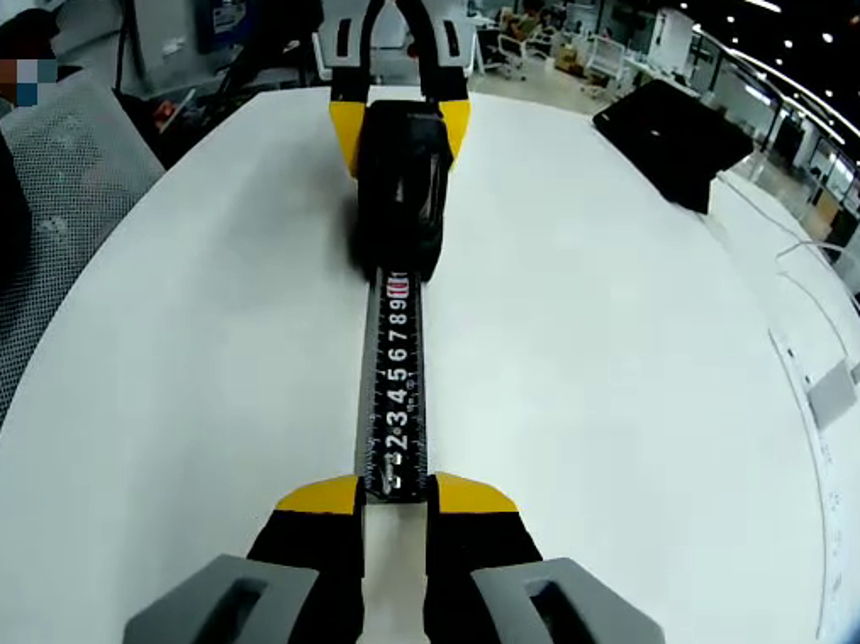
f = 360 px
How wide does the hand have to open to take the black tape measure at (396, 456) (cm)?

~2.4 cm.

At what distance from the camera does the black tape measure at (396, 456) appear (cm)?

~12.4 cm.

